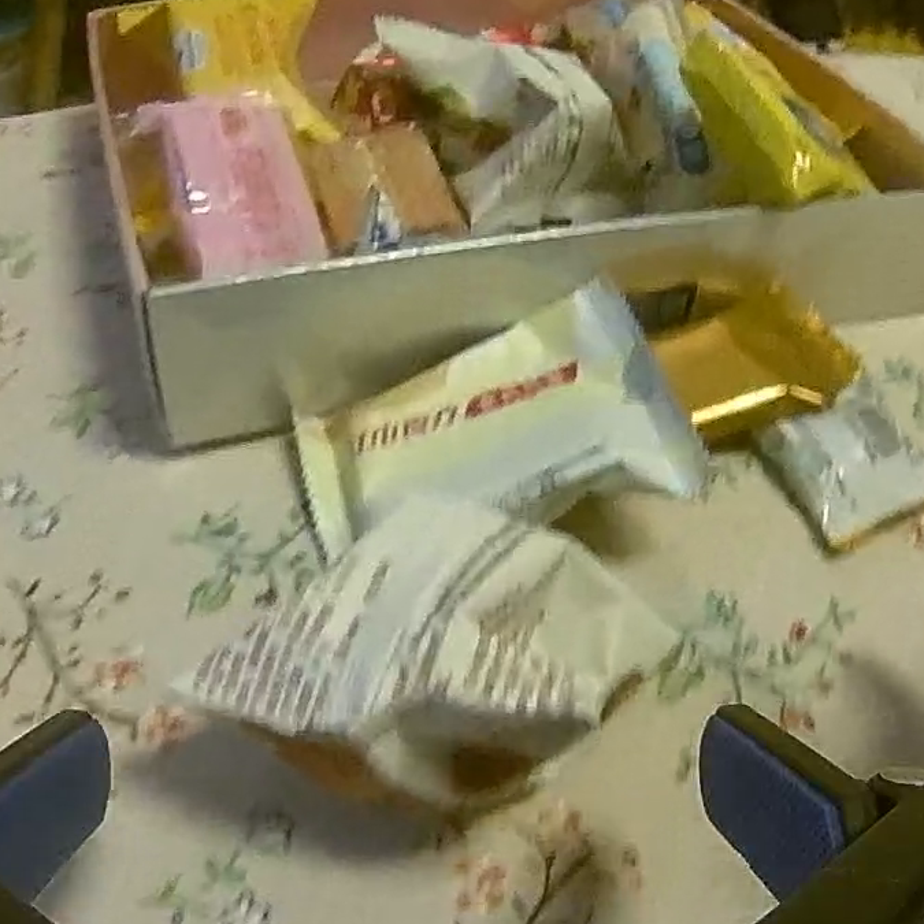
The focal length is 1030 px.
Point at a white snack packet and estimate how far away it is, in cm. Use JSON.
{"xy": [560, 411], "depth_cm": 22.7}
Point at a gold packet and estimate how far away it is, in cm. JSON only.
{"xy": [759, 362], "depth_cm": 24.7}
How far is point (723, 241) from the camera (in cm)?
25.4
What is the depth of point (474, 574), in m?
0.17
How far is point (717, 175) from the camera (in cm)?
28.3
